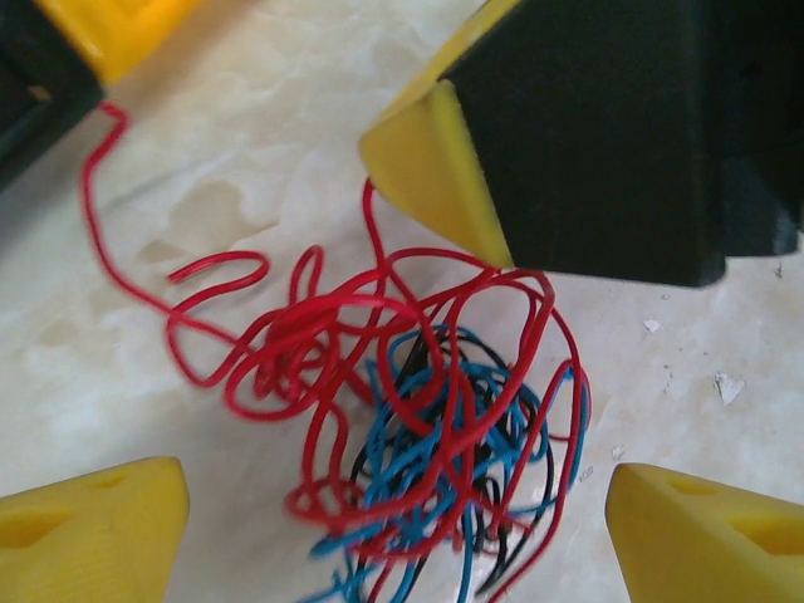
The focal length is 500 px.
the yellow bin at (119, 32) approach depth from the fingertips: 8.3 cm.
range to the black bin at (25, 88): 12.3 cm.
claw alignment to the yellow bin at (119, 32): 7.6 cm left, 8.1 cm up.
TCP line-up move for the black bin at (25, 88): 9.4 cm left, 6.7 cm up.
